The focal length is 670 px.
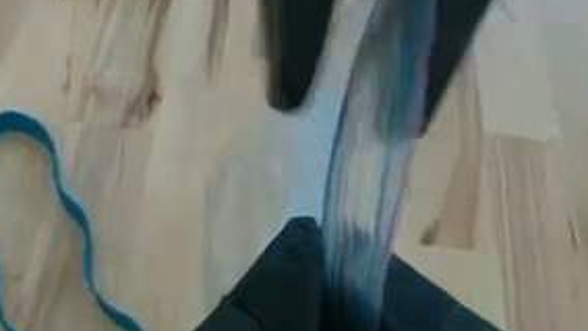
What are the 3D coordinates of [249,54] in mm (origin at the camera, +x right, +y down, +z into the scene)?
(-26, -64, 382)

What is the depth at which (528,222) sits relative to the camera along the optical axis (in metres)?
0.346

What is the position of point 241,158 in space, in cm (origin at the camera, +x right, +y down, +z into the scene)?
(-2.8, -0.4, 34.4)

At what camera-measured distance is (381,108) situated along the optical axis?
8.4 cm

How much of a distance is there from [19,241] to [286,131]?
0.144 meters

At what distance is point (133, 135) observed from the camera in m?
0.343

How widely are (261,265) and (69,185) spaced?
0.260 metres

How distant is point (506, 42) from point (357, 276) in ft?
1.183

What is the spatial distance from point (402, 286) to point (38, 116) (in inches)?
11.84

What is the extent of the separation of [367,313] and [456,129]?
0.999 feet

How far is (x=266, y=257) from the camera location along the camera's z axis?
8.9 centimetres

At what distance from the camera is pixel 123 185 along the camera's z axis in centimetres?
32.7

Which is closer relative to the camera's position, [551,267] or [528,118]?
[551,267]

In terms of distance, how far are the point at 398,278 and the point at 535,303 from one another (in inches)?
10.42

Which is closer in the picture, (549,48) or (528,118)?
(528,118)

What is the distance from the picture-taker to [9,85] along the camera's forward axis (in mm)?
348

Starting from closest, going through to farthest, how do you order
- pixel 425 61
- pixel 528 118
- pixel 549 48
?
pixel 425 61
pixel 528 118
pixel 549 48

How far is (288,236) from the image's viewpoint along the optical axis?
97 mm

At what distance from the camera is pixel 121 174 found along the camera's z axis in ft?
1.081

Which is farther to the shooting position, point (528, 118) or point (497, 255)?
point (528, 118)

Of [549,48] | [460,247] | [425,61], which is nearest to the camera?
[425,61]

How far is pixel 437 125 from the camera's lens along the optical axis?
0.372 metres

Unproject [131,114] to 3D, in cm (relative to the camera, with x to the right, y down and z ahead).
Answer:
(-8.6, -2.7, 34.9)
